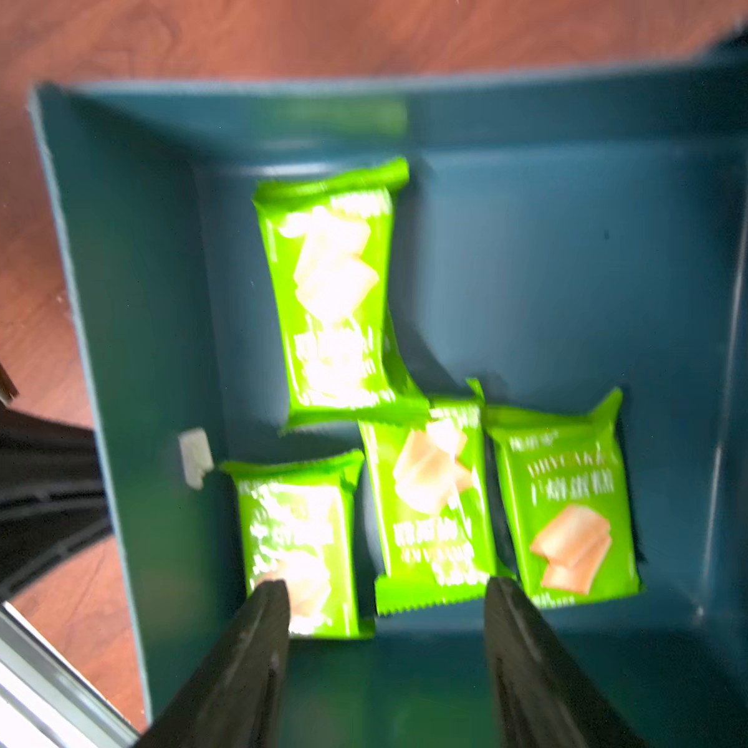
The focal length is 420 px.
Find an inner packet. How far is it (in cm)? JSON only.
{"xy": [299, 497], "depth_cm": 17.3}
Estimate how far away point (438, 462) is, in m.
0.18
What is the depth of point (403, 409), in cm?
17.3
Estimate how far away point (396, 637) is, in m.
0.20
